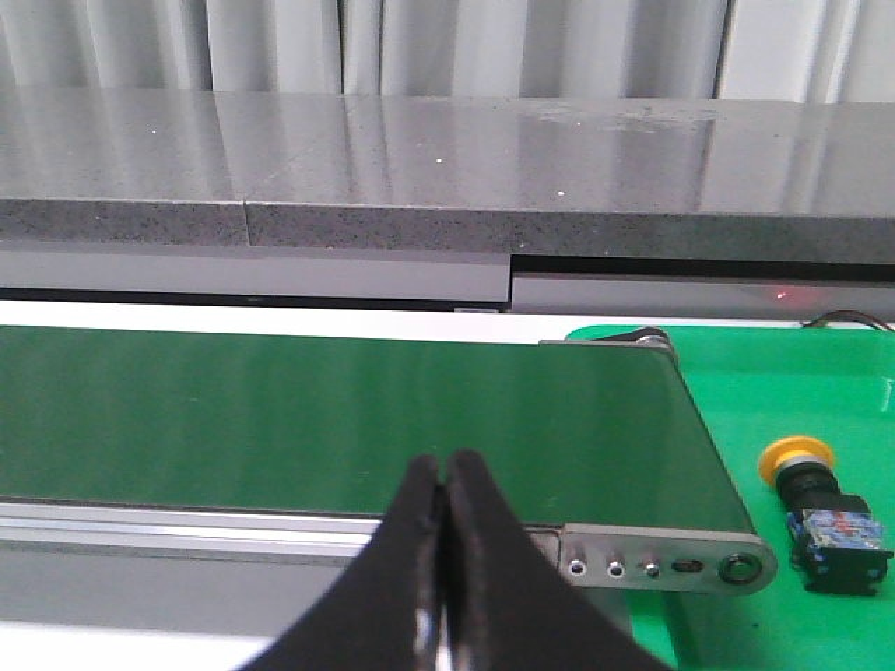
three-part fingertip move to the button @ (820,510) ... 0.178m to the right, 0.134m down, 0.185m forward.
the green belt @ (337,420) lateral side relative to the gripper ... Left.
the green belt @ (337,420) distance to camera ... 0.338m.
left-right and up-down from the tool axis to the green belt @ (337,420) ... 0.056m to the left, 0.094m down.
